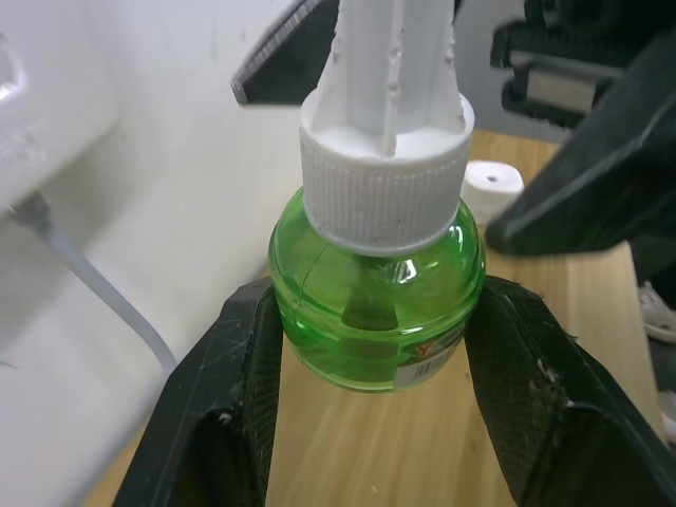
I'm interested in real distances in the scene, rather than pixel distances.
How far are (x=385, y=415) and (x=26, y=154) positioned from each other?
21.7 cm

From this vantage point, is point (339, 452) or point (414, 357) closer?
point (414, 357)

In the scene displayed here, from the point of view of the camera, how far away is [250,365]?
0.06m

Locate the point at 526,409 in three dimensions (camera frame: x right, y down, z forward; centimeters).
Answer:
(2.9, 2.4, 6.4)

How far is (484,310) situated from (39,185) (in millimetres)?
140

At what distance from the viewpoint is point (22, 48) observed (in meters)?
0.12

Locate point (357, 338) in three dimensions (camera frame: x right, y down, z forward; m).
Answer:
(0.003, 0.015, 0.071)

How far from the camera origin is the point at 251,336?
6.8 centimetres

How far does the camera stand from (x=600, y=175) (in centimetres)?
6.2

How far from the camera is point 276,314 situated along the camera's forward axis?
0.08m

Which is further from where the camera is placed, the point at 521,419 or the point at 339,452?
the point at 339,452

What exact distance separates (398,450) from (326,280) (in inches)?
7.96

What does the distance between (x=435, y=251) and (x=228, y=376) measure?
3.7 cm

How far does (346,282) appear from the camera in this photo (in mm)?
68

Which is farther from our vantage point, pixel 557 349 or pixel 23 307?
pixel 23 307

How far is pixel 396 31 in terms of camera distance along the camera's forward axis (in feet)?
0.17

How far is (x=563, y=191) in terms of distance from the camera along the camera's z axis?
0.215ft
